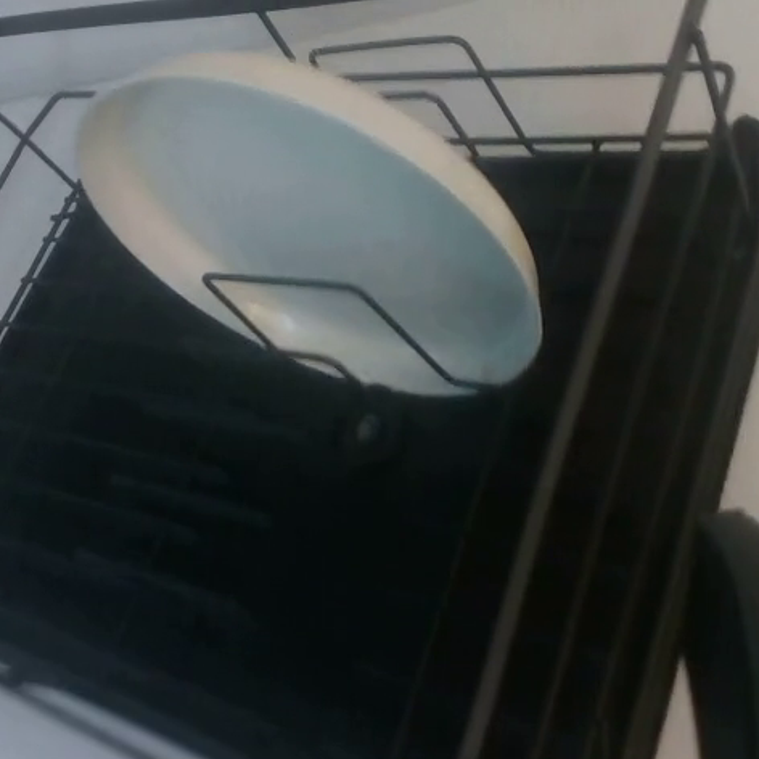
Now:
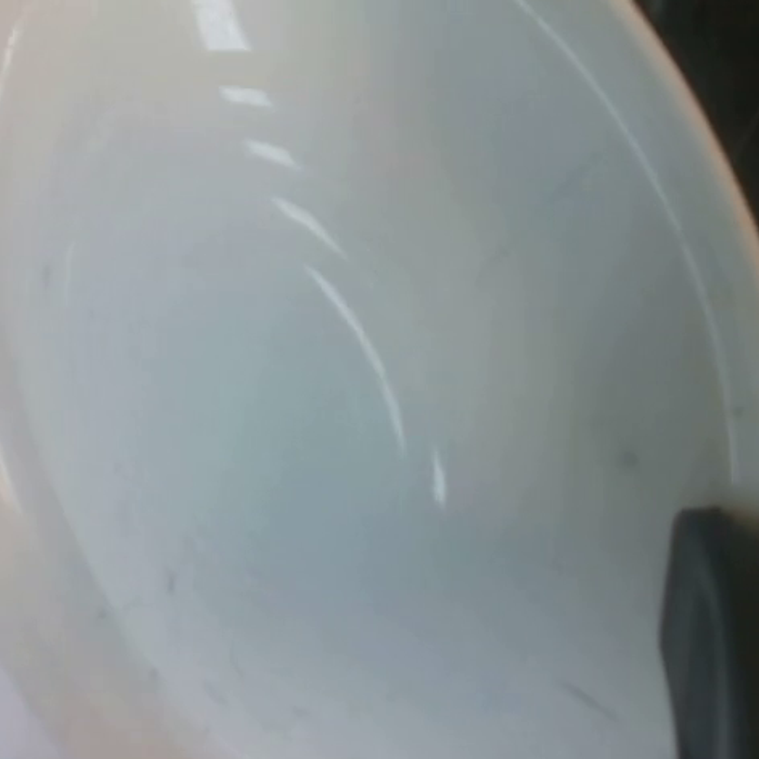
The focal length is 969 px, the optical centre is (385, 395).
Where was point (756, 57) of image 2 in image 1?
[441, 522]
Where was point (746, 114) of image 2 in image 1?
[435, 588]
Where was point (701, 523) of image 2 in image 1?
on the gripper
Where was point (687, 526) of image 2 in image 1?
on the gripper
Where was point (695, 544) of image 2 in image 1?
on the gripper
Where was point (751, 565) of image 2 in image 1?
on the gripper
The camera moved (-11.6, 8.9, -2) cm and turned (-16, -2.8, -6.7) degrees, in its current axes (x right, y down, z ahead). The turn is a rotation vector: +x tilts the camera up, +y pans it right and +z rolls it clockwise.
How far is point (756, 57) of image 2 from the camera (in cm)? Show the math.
Match in image 1: (441, 522)
Lens distortion: small
Corrected for the turn = (441, 522) rotated by (16, 2.8, 6.7) degrees = (490, 259)
Parallax in x = 490 - 756 = -266 px
Pixels from centre = 490 - 385 = 105 px
Depth = (focal length × move right - pixels from centre × move ahead) / parallax = (969 × (-11.6) - 105 × (-2)) / (-266) = (-11240.4 - (-210)) / (-266) = -11030.4 / (-266) = 41.5 cm
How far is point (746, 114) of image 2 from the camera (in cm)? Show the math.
Match in image 1: (435, 588)
Lens distortion: small
Corrected for the turn = (435, 588) rotated by (16, 2.8, 6.7) degrees = (475, 323)
Parallax in x = 475 - 746 = -271 px
Pixels from centre = 475 - 385 = 90 px
Depth = (focal length × move right - pixels from centre × move ahead) / parallax = (969 × (-11.6) - 90 × (-2)) / (-271) = (-11240.4 - (-180)) / (-271) = -11060.4 / (-271) = 40.8 cm
